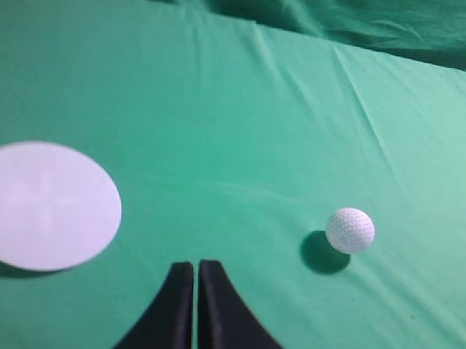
To bring the tool in line with the ball located at (350, 231), nudge it right.
The along-axis distance from the fingertips to the ball located at (350, 231) works out to 0.216 meters.
